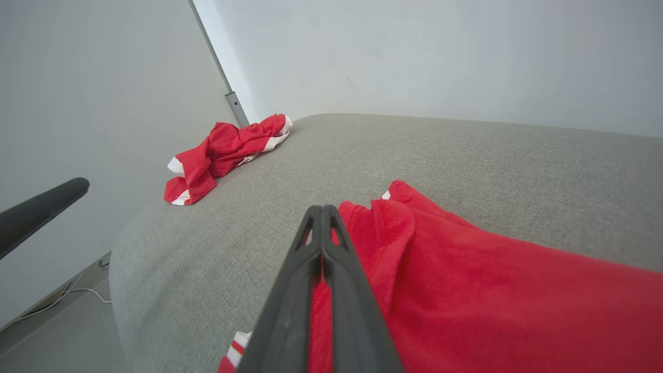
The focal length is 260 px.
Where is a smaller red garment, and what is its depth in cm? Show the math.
Position in the image: (231, 146)
Edges: (165, 190), (276, 114)
Apparent span = sqrt((276 - 165)^2 + (190 - 114)^2) = 135 px
Real span: about 22.9 cm
Distance from the camera = focal length * real span / apparent span = 260 * 22.9 / 135 = 44.1 cm
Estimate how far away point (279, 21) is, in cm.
71.4
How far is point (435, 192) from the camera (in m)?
0.221
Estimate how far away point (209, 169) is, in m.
0.400
